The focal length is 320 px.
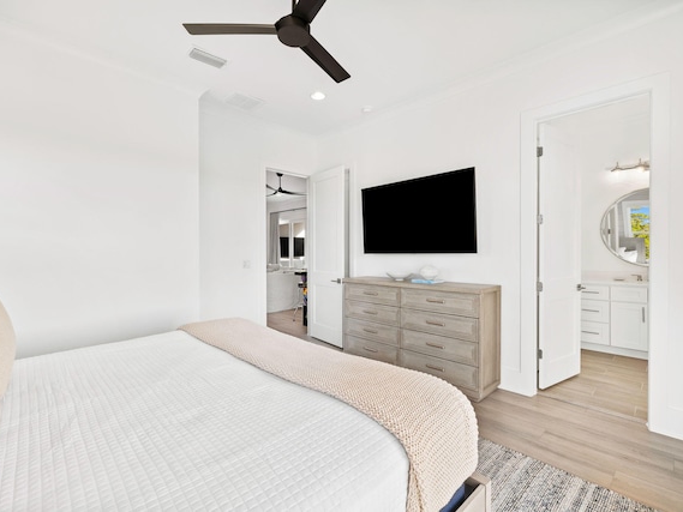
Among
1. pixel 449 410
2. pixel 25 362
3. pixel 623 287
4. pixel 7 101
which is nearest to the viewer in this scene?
pixel 449 410

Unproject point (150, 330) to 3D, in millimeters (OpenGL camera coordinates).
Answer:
(-1618, -632, -2725)

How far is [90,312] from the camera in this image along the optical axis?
2428 millimetres

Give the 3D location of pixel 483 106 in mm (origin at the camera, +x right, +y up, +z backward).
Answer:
(1276, 1352, -2918)

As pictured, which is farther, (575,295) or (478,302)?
(575,295)

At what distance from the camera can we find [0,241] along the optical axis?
210 cm

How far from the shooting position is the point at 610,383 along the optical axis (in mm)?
2930

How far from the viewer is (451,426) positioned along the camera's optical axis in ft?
3.65

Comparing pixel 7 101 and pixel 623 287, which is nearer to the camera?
pixel 7 101

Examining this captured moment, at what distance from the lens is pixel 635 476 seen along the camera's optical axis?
1.71 m

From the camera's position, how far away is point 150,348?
1.83m

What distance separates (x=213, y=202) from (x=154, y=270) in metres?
1.02

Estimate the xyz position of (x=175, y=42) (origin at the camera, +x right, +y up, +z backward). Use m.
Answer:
(-1.22, 1.57, -2.36)

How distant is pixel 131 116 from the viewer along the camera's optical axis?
2.65 m

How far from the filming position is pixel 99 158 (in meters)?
2.48

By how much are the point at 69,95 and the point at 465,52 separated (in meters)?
3.02

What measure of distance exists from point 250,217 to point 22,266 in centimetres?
198

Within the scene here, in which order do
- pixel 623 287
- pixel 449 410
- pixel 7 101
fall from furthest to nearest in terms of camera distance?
pixel 623 287
pixel 7 101
pixel 449 410

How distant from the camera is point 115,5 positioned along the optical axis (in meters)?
2.01

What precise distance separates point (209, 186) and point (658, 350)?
3945mm

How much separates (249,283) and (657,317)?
3.52 metres

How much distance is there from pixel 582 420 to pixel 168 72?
421 centimetres

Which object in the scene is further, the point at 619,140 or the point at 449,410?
the point at 619,140
